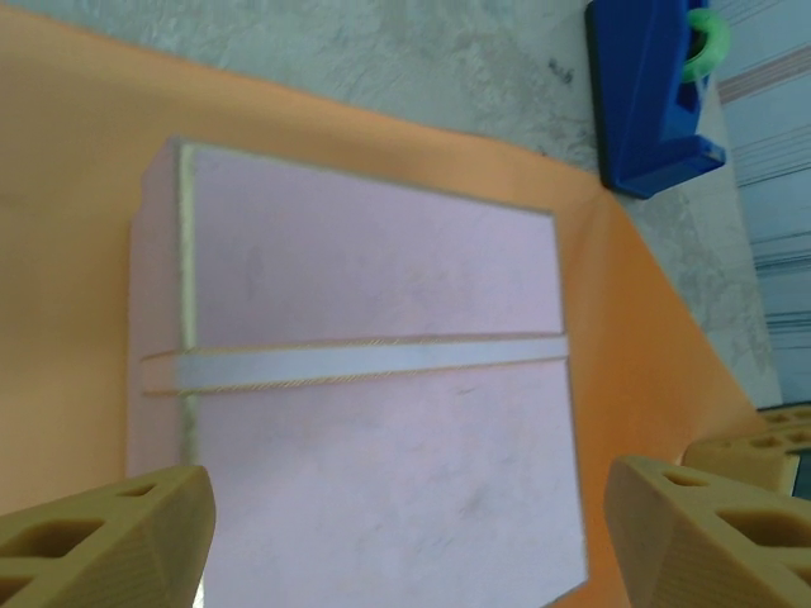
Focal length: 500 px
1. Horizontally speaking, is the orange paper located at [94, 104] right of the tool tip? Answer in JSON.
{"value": false}
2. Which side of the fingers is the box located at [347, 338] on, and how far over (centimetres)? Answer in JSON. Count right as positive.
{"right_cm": -1.6}
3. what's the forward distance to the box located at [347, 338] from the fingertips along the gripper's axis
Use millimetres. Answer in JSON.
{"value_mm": 48}
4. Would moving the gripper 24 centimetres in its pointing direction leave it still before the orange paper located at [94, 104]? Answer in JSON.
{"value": false}
